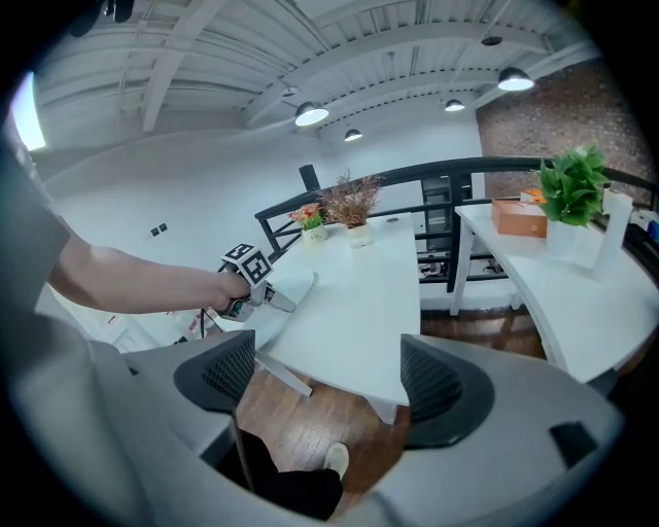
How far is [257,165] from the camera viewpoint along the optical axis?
2721 mm

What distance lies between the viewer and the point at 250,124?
7.927 ft

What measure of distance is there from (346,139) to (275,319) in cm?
493.8

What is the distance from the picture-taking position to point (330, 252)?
25.45 inches

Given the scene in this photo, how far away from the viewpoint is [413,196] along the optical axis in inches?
186.64

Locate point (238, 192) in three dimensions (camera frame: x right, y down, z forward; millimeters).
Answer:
(-1614, -1207, 2423)

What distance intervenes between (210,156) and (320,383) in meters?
3.30

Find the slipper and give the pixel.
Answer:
(286, 292)

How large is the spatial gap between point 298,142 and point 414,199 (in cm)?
416.4

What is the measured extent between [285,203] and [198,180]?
197.1 centimetres

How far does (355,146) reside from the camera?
14.013 ft

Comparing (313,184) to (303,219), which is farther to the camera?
(313,184)

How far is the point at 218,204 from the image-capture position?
6.997 feet

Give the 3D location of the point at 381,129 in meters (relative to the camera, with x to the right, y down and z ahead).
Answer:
(1.594, -3.950, 3.705)

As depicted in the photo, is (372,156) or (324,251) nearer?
(324,251)

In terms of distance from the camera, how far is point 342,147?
174.58 inches

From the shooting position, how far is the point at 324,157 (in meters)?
4.82

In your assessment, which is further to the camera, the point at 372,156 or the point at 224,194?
the point at 372,156
